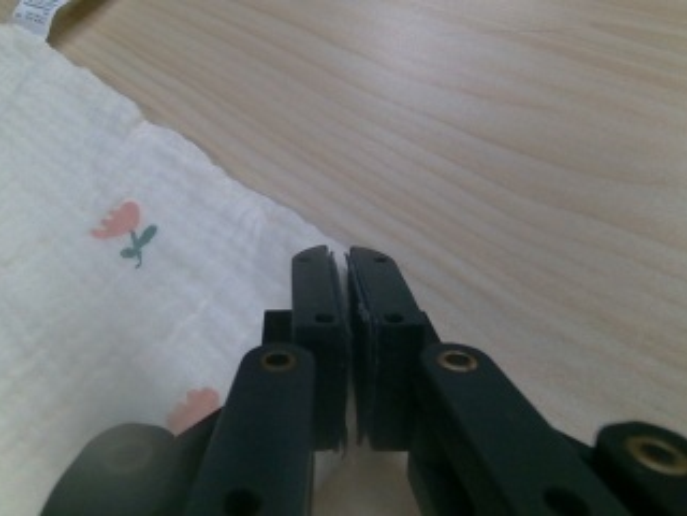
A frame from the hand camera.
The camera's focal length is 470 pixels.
the spot at (610, 289) camera distance - 12.3 centimeters
the spot at (127, 446) range from camera - 5.4 centimeters
the spot at (194, 121) vs the spot at (252, 282) nearer - the spot at (252, 282)
